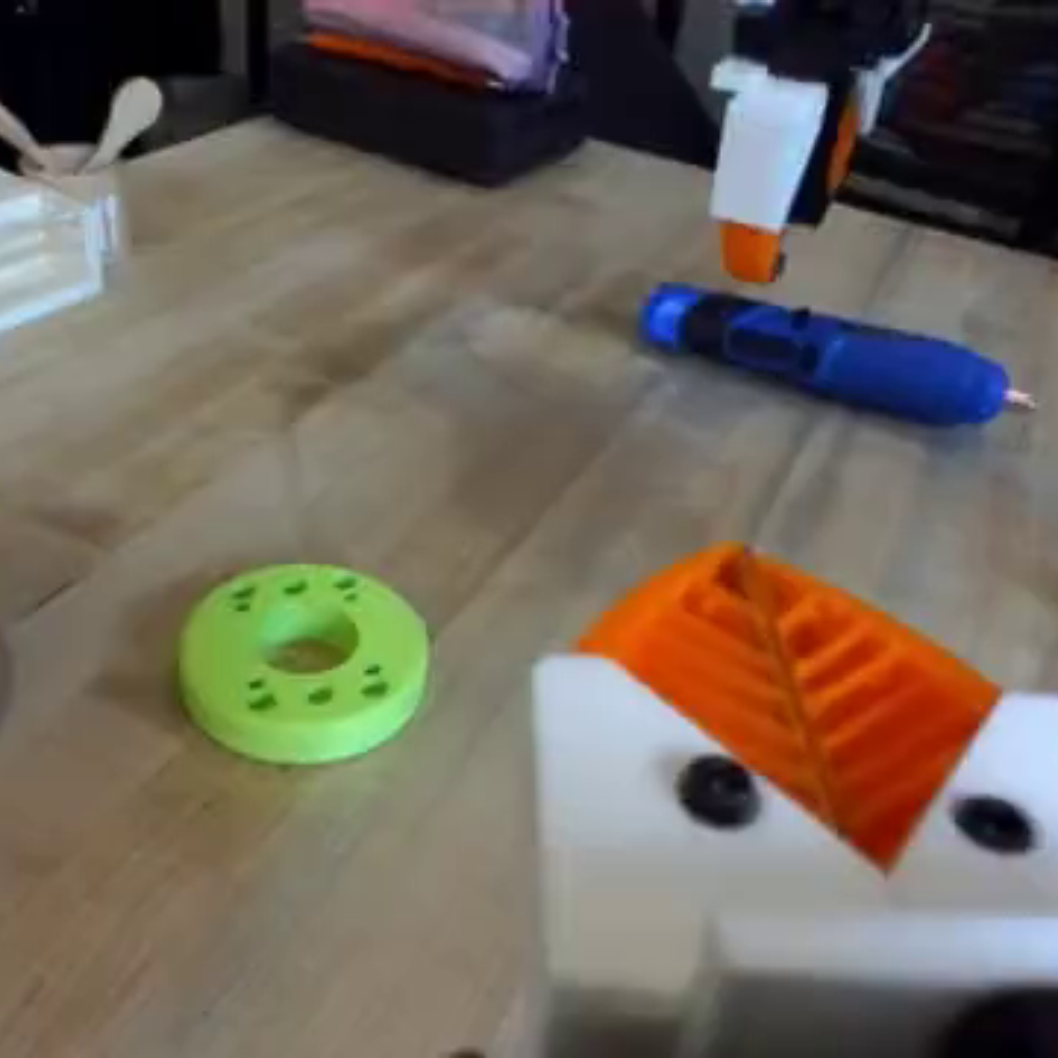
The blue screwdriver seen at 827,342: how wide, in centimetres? 4.6
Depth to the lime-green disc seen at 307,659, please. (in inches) 15.5
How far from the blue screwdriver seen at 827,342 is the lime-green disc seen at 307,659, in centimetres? 36.5
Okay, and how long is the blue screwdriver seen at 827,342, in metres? 0.212
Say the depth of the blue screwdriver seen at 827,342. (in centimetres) 60.0
